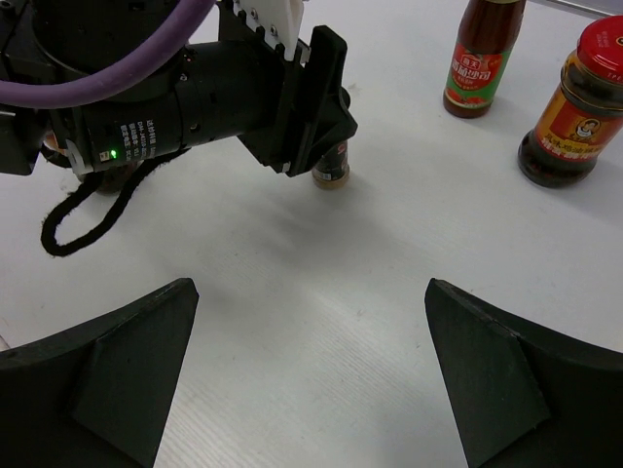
How far must I push the gripper forward so the fingertips line up with the tiny shaker at <331, 168> (inches)?
About 7.8 inches along the axis.
can u tell if the tiny shaker at <331, 168> is left or right of gripper
Right, that's it.
